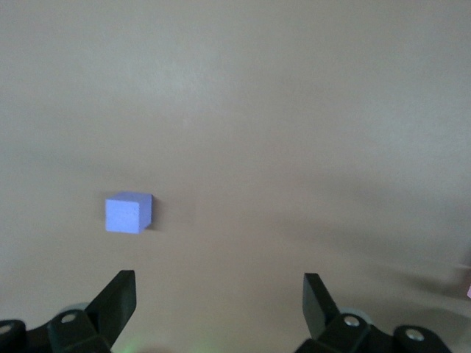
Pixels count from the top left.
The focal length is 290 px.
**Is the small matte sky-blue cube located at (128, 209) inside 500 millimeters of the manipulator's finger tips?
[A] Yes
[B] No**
[A]

